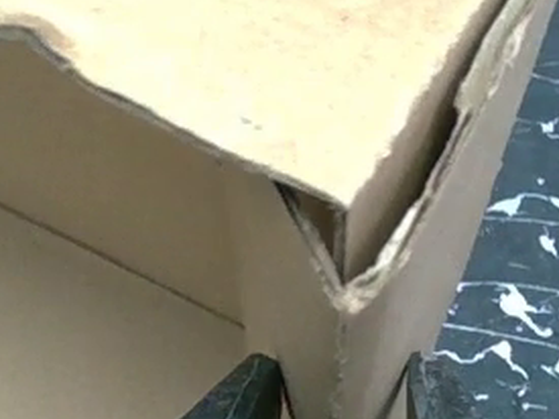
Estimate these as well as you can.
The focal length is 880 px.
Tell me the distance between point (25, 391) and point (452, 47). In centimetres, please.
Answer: 20.3 cm
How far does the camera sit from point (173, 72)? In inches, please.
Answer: 3.2 in
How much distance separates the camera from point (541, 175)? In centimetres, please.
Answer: 31.8 cm
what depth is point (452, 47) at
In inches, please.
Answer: 3.3 in
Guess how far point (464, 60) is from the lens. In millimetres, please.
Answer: 87 mm
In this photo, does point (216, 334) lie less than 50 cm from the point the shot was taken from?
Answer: Yes
